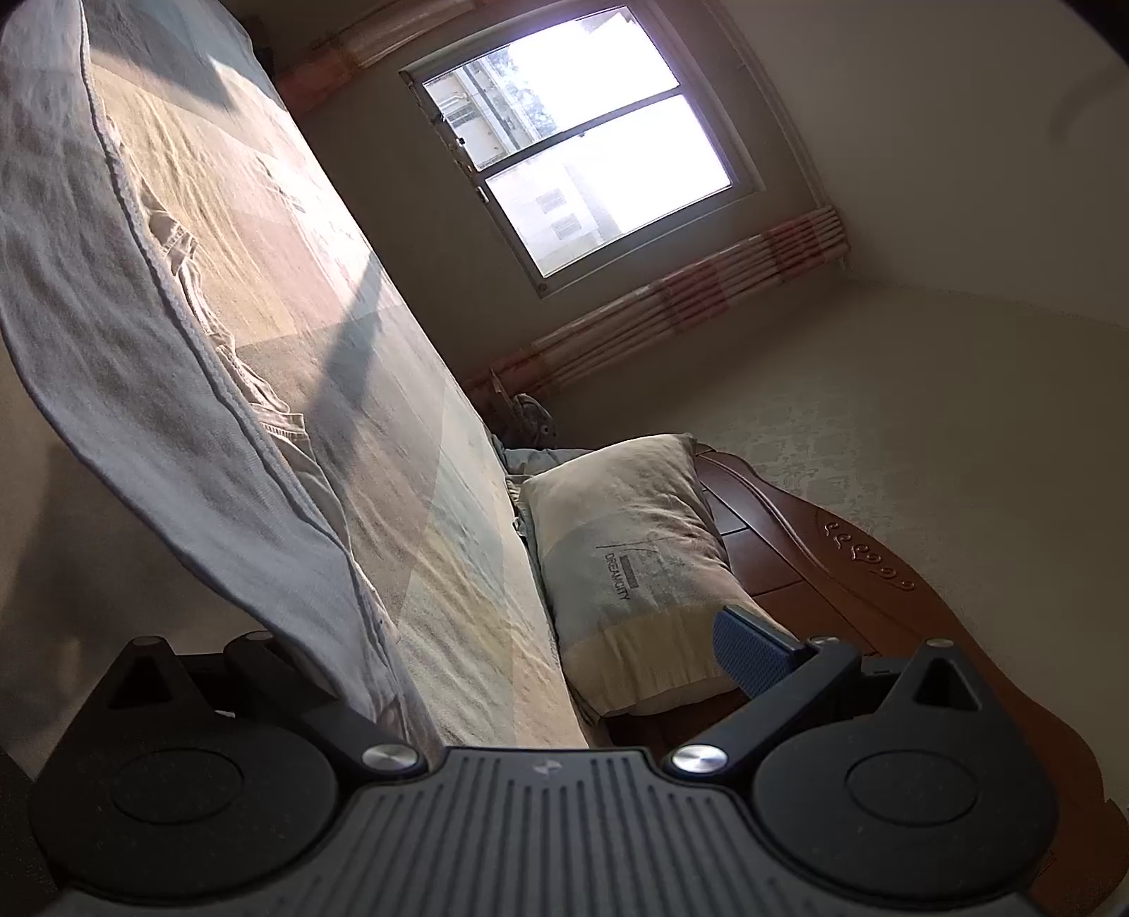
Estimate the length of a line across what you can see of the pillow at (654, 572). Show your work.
Real size ≈ 31.6 cm
Opposite edges: (550, 608), (722, 550)
Apparent size = √((722 - 550)² + (608 - 550)²) = 182 px
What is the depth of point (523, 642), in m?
0.631
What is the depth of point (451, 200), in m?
2.172
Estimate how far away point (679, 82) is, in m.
2.151
